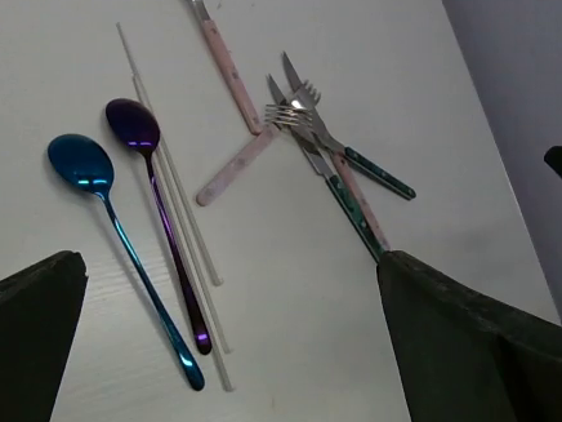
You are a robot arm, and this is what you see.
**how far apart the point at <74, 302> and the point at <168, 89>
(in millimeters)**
Just about 310 mm.

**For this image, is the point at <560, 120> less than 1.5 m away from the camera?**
yes

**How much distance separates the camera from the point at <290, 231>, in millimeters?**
Its depth is about 457 mm.

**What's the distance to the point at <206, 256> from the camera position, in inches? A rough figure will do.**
I'd say 15 in.

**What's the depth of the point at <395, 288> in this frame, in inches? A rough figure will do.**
It's roughly 5 in from the lens.

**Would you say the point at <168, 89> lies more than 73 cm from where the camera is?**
no

